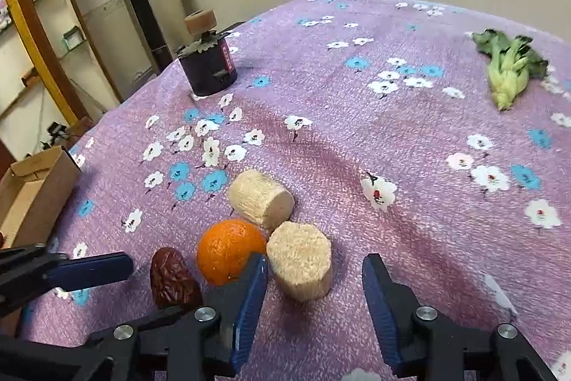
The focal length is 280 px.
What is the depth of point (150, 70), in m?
1.786
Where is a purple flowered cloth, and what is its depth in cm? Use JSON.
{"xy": [533, 215], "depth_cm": 13.4}
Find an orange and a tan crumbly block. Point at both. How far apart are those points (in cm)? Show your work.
Orange: pixel (227, 244), depth ~ 12.8 cm
Tan crumbly block: pixel (298, 253), depth ~ 12.6 cm
Difference across the image ~ 3.4 cm
Depth difference = 12.8 - 12.6 = 0.2 cm
Distance = sqrt(difference across the image**2 + depth difference**2) = sqrt(3.4**2 + 0.2**2) = 3.4 cm
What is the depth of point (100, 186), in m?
0.224
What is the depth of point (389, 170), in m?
0.177
